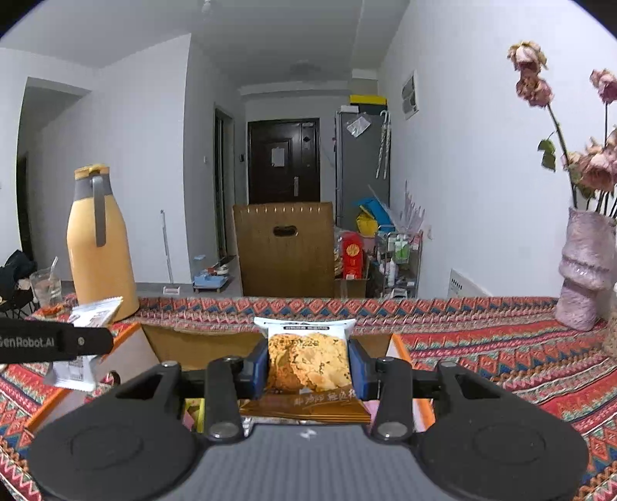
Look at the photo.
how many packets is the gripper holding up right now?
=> The gripper is holding one packet.
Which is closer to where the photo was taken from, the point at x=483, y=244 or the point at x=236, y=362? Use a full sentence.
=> Of the point at x=483, y=244 and the point at x=236, y=362, the lower depth value goes to the point at x=236, y=362.
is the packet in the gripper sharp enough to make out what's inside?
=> Yes, it's in fairly sharp focus and the golden-brown pieces show clearly.
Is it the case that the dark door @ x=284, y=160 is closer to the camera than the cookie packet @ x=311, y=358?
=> no
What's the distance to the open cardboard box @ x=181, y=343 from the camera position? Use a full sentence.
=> The open cardboard box @ x=181, y=343 appears at a camera distance of 335 millimeters.
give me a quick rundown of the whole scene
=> A black two-fingered gripper is holding a clear-fronted food packet above an open box on a table with a patterned cloth. A tan jug with a grey handle is on the left and a vase of pink flowers is on the right. Behind the table are white walls, a dark door, a large brown cardboard piece and a cluttered corner.
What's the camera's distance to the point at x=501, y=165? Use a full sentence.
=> Measured from the camera, the point at x=501, y=165 is 864 millimeters away.
